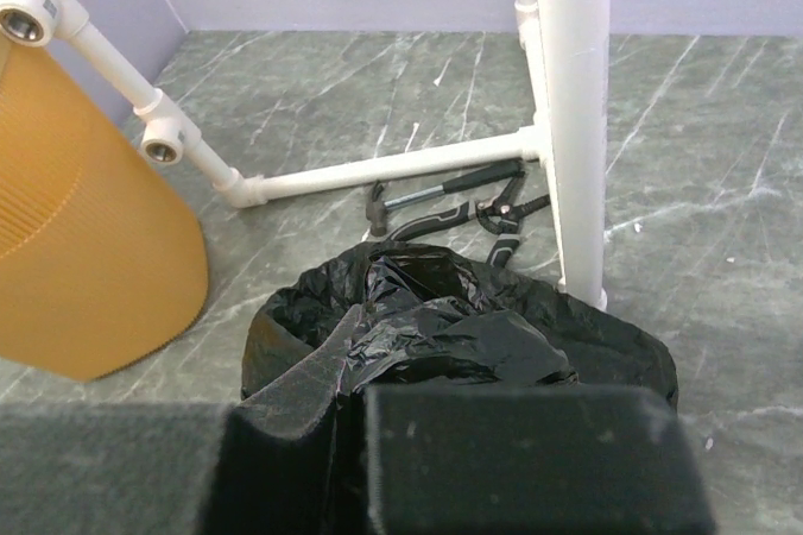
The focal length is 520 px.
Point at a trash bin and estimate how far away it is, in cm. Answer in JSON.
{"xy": [45, 269], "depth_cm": 41.7}
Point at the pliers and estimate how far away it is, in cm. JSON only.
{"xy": [500, 215], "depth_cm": 50.6}
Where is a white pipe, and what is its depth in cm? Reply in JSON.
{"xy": [466, 153], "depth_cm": 53.8}
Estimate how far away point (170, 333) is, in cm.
55.2
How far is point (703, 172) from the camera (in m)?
0.471
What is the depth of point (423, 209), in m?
0.544
